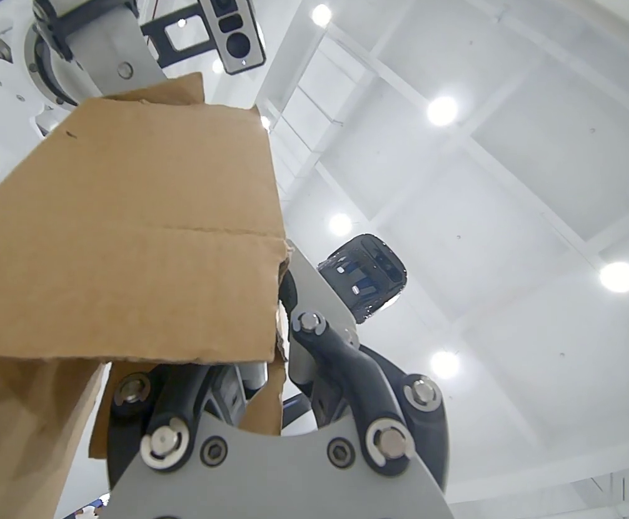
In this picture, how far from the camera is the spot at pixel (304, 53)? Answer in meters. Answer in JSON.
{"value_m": 6.416}
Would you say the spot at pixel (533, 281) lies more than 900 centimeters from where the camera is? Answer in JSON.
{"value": false}
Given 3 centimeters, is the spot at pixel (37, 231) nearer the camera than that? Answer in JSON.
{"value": false}
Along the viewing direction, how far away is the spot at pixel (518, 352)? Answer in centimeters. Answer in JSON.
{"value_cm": 494.9}
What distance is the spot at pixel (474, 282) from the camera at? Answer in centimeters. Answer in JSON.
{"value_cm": 524.6}
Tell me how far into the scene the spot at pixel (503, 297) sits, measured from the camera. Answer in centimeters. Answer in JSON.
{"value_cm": 495.2}
